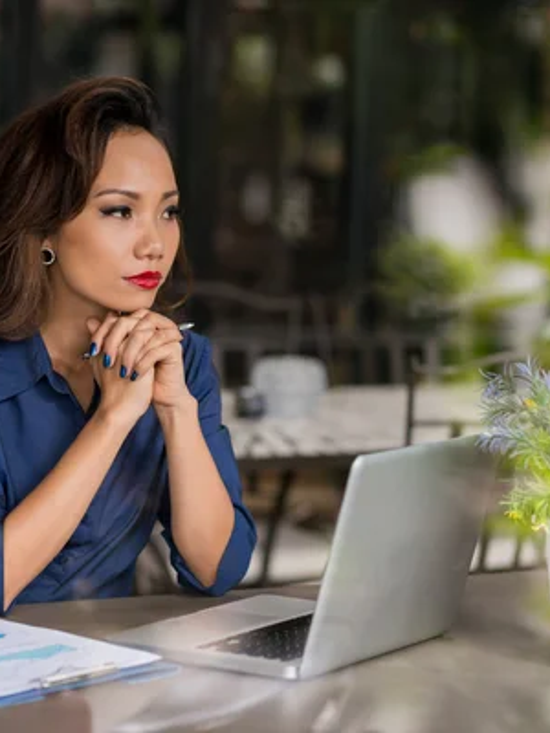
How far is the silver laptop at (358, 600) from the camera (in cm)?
350.9
